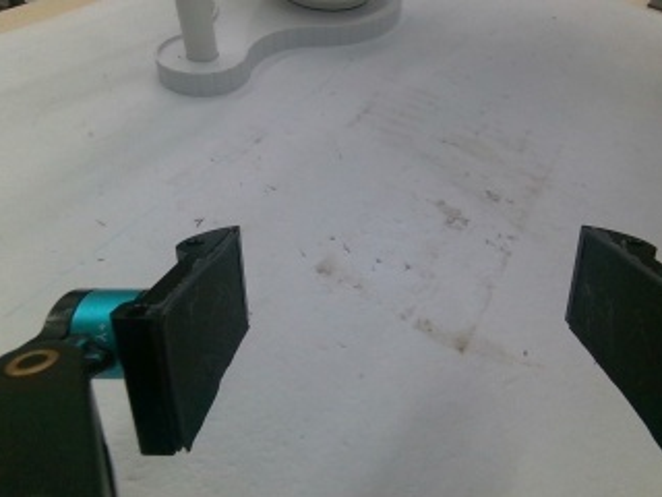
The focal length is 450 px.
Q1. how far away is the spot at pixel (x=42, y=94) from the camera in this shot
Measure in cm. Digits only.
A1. 28.7

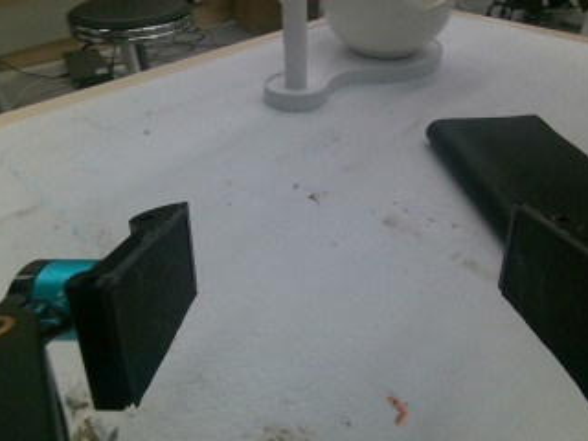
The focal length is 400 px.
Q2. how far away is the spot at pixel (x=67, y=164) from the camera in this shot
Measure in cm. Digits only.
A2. 29.1

